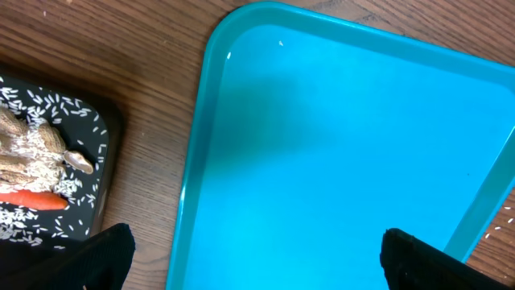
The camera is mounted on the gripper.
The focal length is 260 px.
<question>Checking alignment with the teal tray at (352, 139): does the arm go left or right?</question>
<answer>right</answer>
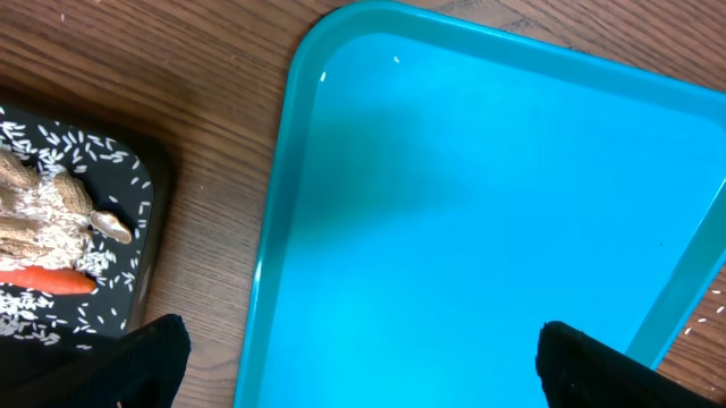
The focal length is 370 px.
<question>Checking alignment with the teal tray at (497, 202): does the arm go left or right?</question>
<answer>right</answer>
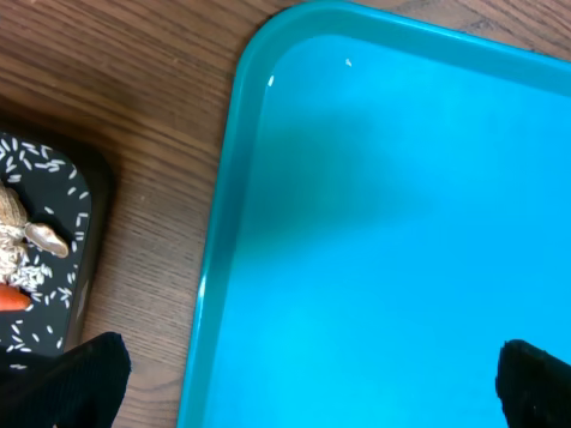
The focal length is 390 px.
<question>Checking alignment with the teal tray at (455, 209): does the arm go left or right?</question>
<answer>right</answer>
